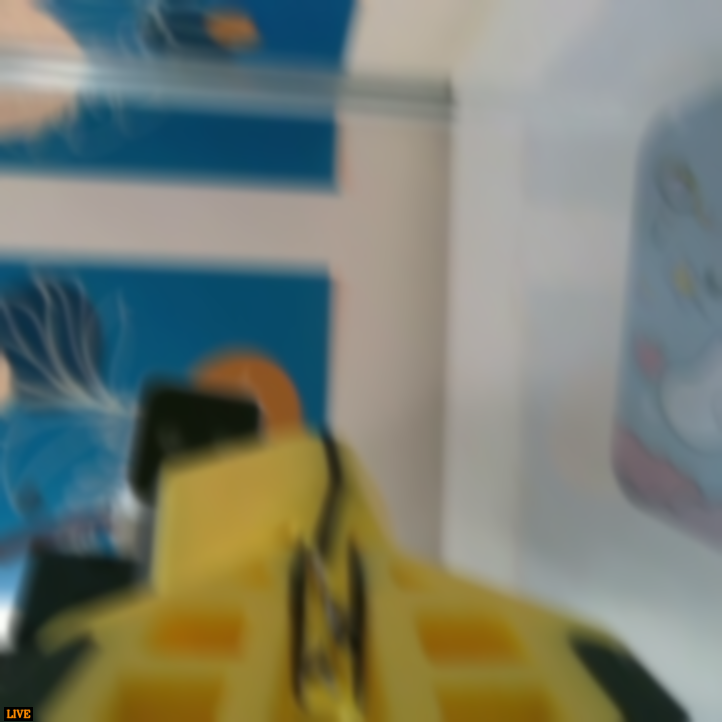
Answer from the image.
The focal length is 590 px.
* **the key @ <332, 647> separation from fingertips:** 0.6 inches.
